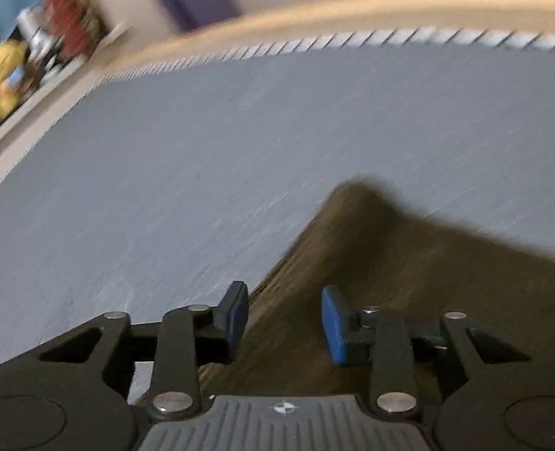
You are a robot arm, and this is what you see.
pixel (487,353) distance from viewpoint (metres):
0.076
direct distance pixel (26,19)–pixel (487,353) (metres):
1.929
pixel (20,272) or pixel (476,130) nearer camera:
pixel (476,130)
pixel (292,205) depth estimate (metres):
0.319
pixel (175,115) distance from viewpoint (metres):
0.605
